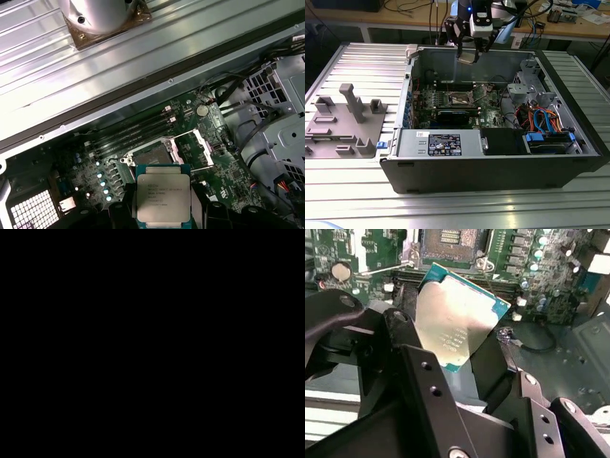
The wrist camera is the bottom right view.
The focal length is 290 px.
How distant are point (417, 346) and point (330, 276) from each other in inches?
10.19

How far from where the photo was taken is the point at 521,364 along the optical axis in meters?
0.30

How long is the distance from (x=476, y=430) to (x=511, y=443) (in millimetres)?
12

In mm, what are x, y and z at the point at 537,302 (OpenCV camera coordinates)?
(92, -48, 344)

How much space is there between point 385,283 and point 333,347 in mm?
221

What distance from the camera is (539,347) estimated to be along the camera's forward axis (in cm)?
32.2

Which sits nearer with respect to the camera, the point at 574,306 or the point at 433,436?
the point at 433,436

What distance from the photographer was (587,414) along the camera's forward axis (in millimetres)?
242

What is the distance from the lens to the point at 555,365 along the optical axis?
0.993ft

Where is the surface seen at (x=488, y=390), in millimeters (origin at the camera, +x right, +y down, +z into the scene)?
(14, 21, 134)

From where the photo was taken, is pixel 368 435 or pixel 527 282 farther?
pixel 527 282

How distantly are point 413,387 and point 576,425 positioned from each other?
66mm

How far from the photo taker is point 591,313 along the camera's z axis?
1.061 ft

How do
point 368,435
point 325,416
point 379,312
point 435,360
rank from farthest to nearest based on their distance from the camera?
point 325,416 > point 379,312 > point 435,360 > point 368,435

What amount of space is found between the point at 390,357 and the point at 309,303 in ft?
0.10

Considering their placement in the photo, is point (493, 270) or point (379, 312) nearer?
point (379, 312)

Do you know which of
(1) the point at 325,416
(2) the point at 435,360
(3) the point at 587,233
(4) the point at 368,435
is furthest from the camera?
(3) the point at 587,233

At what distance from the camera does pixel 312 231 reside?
27.9 centimetres

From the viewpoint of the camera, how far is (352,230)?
281mm

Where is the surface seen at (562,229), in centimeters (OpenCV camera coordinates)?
(10.5, -11.4, 29.5)

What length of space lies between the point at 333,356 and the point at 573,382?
0.786 ft

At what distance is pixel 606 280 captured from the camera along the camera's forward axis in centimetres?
30.4

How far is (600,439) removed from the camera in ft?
0.35
